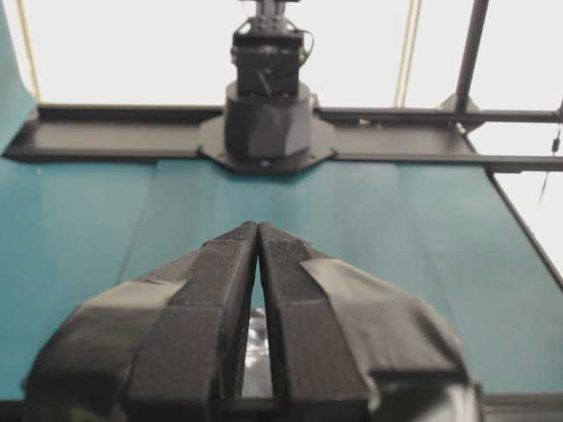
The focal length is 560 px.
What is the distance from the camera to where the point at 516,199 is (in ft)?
2.340

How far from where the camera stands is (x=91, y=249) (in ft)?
1.967

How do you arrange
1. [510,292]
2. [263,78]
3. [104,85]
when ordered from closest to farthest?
1. [510,292]
2. [263,78]
3. [104,85]

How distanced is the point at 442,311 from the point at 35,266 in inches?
15.96

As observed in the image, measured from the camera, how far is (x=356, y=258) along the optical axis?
1.920ft

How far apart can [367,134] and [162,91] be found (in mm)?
447

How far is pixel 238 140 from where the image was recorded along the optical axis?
771 mm

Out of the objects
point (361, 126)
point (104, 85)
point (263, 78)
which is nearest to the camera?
point (263, 78)

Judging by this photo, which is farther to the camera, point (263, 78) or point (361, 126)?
point (361, 126)

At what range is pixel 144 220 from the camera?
644 mm

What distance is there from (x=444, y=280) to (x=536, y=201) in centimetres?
24.2

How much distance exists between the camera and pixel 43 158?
2.590 feet

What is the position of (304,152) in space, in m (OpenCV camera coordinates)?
(0.047, -0.077, 0.782)

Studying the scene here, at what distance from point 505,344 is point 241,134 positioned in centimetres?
43.0

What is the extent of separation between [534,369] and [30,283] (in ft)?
1.530

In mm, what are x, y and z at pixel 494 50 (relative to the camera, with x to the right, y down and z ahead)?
(410, -288, 1023)

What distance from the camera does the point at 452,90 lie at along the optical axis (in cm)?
91.4

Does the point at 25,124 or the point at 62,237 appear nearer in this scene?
the point at 62,237

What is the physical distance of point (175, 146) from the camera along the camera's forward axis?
0.836 metres

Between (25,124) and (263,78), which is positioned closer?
(263,78)

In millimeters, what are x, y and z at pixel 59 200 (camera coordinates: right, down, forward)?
(-262, -8, 690)

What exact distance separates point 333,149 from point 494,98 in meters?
0.438

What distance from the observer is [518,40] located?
3.321ft
